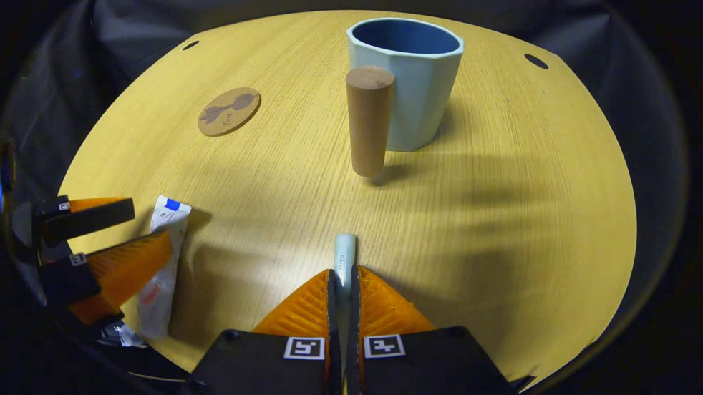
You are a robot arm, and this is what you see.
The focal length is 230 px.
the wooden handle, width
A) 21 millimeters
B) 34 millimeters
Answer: A
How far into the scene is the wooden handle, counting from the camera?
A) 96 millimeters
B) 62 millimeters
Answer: A
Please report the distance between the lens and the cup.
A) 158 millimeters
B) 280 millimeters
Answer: A
